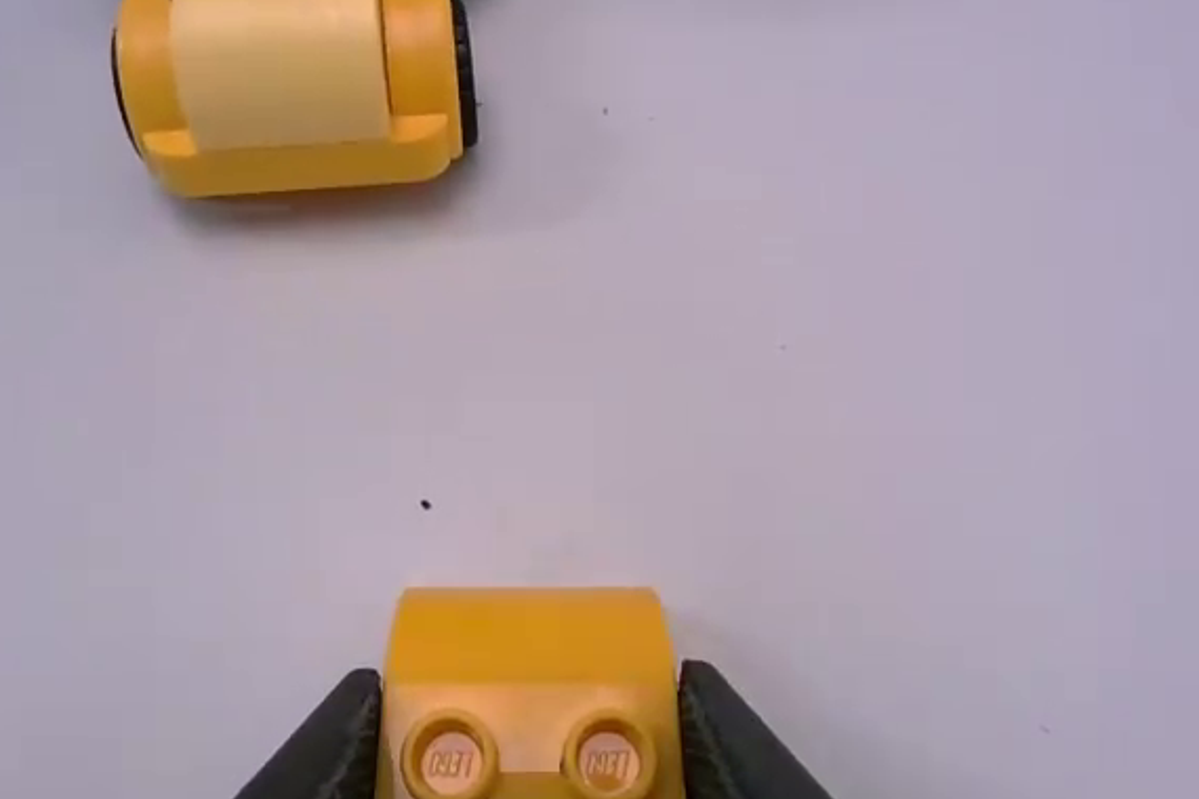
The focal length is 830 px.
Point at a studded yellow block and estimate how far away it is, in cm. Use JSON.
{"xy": [529, 779], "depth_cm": 8.0}
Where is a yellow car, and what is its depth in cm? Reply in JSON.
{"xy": [289, 53], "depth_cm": 13.4}
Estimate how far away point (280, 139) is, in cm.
14.2
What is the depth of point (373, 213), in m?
0.158
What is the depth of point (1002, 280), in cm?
15.0
